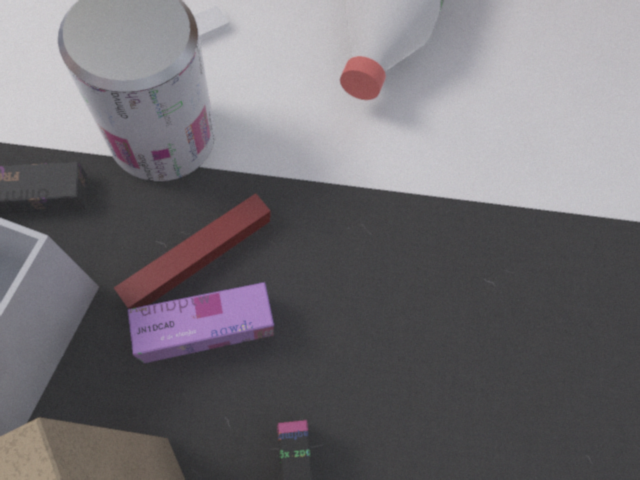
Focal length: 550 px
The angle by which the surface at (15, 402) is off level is 90 deg.
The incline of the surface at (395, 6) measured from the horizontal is 27 deg.
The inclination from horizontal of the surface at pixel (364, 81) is 90 deg.
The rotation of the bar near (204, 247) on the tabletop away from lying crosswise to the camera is 39 deg.
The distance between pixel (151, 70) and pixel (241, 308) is 141 mm.
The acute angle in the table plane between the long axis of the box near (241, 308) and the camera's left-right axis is 13 deg.
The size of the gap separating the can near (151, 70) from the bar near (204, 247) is 45 mm.
